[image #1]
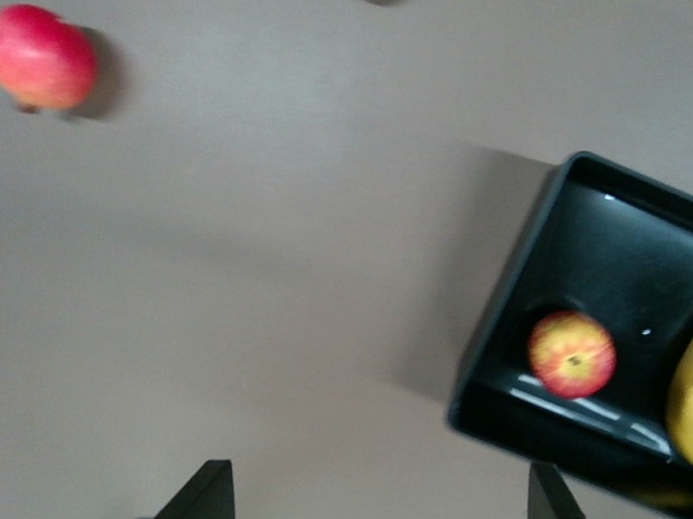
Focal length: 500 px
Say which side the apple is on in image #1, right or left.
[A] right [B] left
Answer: A
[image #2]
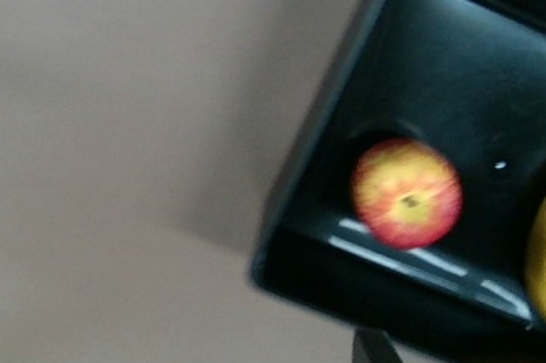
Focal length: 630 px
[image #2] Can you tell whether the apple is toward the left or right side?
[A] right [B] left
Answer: A
